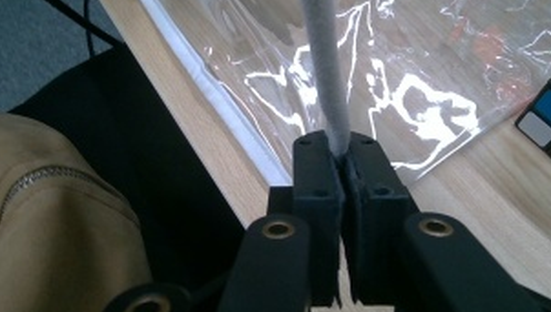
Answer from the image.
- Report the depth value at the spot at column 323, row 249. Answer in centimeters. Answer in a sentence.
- In this image, the depth of the spot at column 323, row 249 is roughly 7.7 centimeters.
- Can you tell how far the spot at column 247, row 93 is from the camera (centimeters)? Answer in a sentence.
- From the lens, the spot at column 247, row 93 is about 20.8 centimeters away.
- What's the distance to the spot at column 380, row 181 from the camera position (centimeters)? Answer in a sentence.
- The spot at column 380, row 181 lies at roughly 8.1 centimeters from the camera.
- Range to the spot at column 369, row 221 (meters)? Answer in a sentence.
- The spot at column 369, row 221 lies at roughly 0.075 meters from the camera.
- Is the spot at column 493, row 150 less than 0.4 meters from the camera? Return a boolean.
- True
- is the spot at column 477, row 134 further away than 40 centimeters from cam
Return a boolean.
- False
